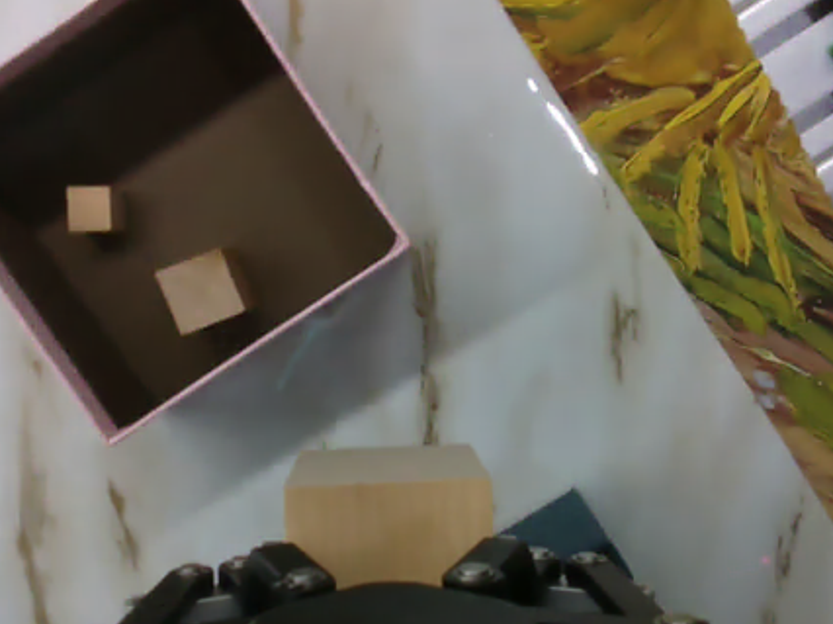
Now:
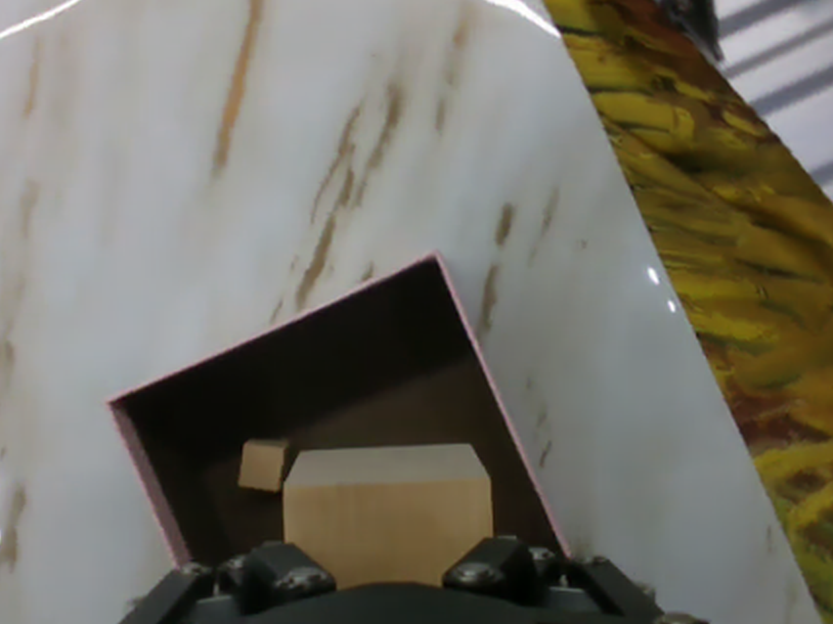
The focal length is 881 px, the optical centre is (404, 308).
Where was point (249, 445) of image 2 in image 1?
[72, 189]
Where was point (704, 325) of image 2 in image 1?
[513, 0]
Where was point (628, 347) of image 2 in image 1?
[441, 33]
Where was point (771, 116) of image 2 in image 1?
out of view
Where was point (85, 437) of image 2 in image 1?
out of view
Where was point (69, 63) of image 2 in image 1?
out of view
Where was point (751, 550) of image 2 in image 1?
[592, 213]
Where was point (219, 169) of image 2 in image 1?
out of view
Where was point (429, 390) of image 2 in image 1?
[251, 112]
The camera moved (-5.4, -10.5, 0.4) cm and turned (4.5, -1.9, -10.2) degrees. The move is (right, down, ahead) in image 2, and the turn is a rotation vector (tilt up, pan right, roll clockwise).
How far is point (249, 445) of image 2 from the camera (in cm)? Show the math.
Match in image 1: (72, 189)
Lens distortion: small
With the camera's turn undone = (72, 189) rotated by (-4.5, 1.9, 10.2) degrees = (127, 206)
Parallax in y = 206 − 445 = -239 px
Pixels from centre = 206 − 308 = -102 px
Depth = (focal length × move down − pixels from centre × move ahead) / parallax = (881 × (-10.5) − (-102) × 0.4) / (-239) = (-9250.5 − (-40.8)) / (-239) = -9209.7 / (-239) = 38.5 cm
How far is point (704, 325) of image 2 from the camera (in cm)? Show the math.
Match in image 1: (513, 0)
Lens distortion: small
With the camera's turn undone = (513, 0) rotated by (-4.5, 1.9, 10.2) degrees = (586, 100)
Parallax in y = 100 − 325 = -225 px
Pixels from centre = 100 − 308 = -208 px
Depth = (focal length × move down − pixels from centre × move ahead) / parallax = (881 × (-10.5) − (-208) × 0.4) / (-225) = (-9250.5 − (-83.2)) / (-225) = -9167.3 / (-225) = 40.7 cm
